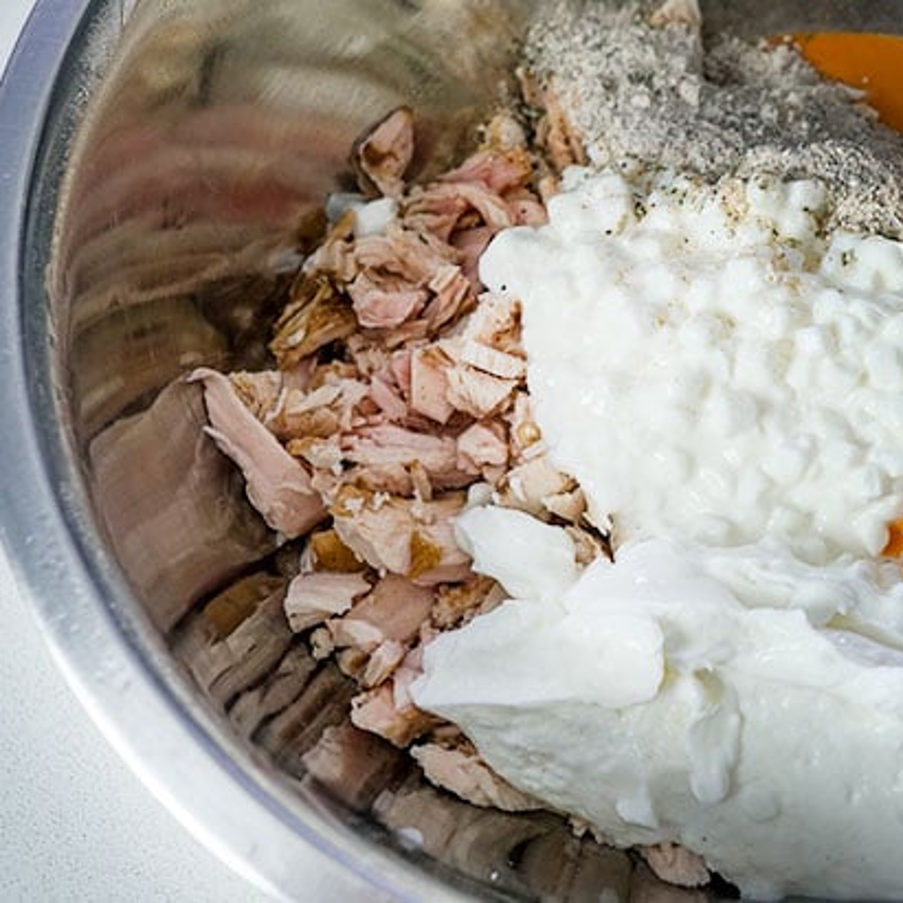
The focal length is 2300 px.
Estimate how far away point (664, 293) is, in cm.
40.0
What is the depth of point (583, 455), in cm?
39.9
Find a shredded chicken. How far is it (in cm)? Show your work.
Pixel: (400, 444)
Edge pixels: (381, 774), (407, 115)
Apparent size = sqrt((407 - 381)**2 + (774 - 115)**2) = 660 px
Physical size ~ 11.9 cm
Depth = focal length * physical size / apparent size = 2300 * 11.9 / 660 = 41.5 cm
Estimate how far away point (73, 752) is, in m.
0.411
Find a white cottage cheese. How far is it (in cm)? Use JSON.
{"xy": [763, 368], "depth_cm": 38.9}
